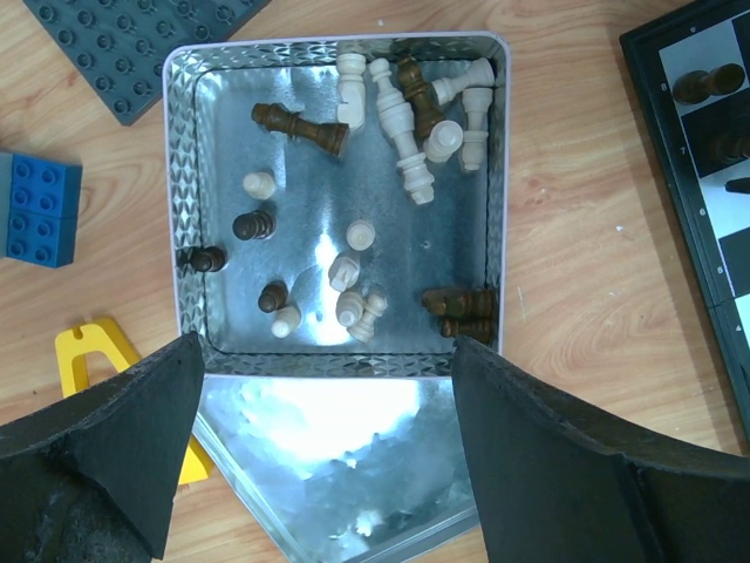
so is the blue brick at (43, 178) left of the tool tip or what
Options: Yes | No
Yes
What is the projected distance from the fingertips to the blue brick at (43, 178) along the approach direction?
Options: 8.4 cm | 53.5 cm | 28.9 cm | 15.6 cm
15.6 cm
